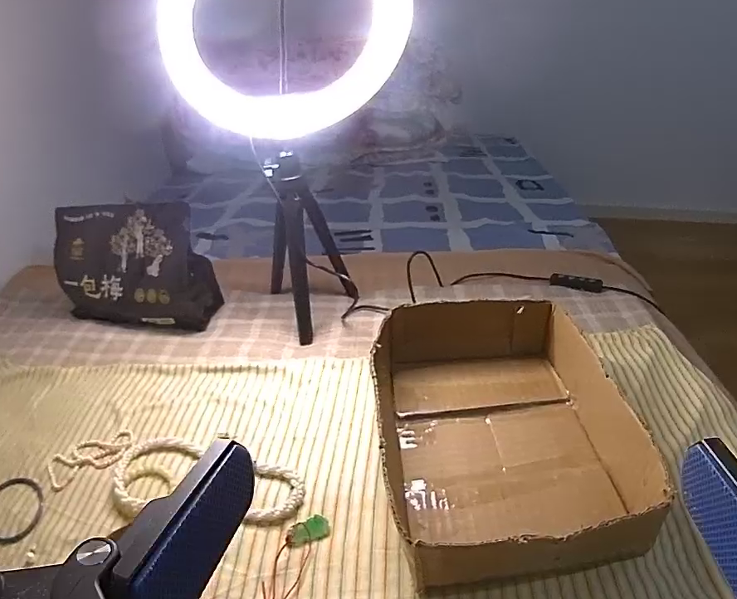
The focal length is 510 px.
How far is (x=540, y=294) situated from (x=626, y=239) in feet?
4.02

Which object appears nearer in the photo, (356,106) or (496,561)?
(496,561)

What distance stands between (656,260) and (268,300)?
1.34m

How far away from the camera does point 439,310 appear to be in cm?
47.6

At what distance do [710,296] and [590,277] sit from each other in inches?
35.82

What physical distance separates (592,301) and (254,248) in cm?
52.2

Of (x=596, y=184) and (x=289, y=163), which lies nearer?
(x=289, y=163)

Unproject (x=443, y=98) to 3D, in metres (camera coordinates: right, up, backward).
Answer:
(0.173, 0.501, -1.195)

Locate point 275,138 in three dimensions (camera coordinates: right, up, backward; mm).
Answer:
(-103, 167, -519)

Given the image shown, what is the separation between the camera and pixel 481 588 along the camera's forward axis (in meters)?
0.28

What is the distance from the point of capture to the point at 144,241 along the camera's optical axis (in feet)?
1.85

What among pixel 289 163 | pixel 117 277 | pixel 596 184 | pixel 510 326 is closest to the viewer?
pixel 510 326

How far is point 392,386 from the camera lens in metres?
0.46

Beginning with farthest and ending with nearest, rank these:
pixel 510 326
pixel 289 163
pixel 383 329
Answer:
pixel 289 163 > pixel 510 326 > pixel 383 329

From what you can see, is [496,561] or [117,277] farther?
[117,277]

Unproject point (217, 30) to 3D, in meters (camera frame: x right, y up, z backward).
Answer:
(-0.167, 0.270, -0.457)

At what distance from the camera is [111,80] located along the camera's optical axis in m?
0.97

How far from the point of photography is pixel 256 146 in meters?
0.53

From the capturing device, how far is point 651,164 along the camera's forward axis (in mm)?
1681

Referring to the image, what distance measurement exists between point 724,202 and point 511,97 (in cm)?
102.1

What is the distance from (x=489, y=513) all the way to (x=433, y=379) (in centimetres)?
16.0

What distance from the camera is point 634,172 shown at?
170.3cm

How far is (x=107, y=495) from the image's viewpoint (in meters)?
0.36
